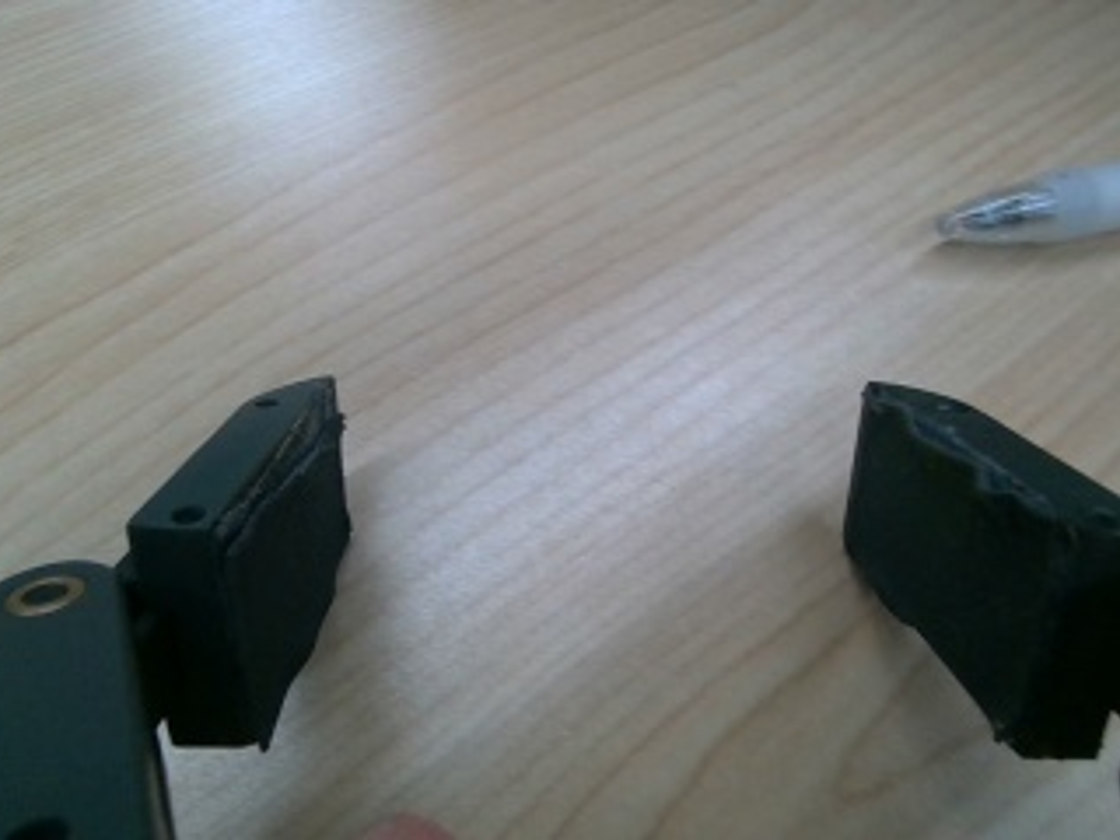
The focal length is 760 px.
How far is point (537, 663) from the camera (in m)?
0.097
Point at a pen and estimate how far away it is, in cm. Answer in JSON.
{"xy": [1111, 190], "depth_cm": 12.1}
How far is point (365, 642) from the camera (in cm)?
9.8
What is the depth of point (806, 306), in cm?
12.3
